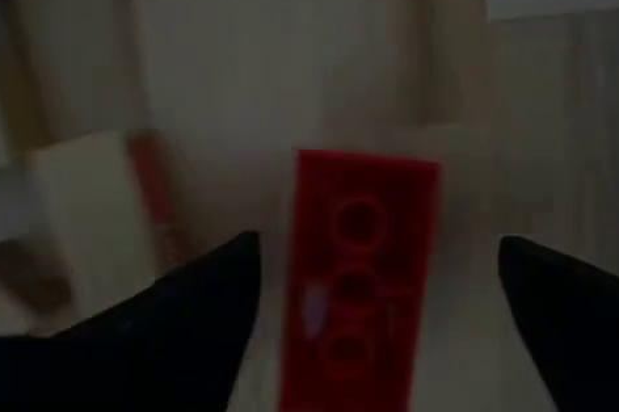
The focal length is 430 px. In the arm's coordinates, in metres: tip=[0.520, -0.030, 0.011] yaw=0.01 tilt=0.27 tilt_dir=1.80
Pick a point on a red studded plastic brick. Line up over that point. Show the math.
Red studded plastic brick: pixel (365, 204)
Going straight down, the gripper lands at: (385, 250)
Error right in the image ~ -0.005 m
Error up in the image ~ 0.015 m
Image right, in the arm's axes = (cos(yaw), sin(yaw)) = (cos(0.01), sin(0.01)) = (1.000, 0.010)
Image up, in the arm's axes = (-sin(yaw), cos(yaw)) = (-0.010, 1.000)
Move = error right * image right + error up * image up = -0.005 * (1.000, 0.010) + 0.015 * (-0.010, 1.000) = (-0.005, 0.015) m
Target = tip + move = (0.520, -0.030) + (-0.005, 0.015) = (0.515, -0.015) m
Distance to move = sqrt((-0.005)**2 + 0.015**2) = 0.016 m
Lined up already (within 0.02 m)? 0.016 < 0.02, so yes
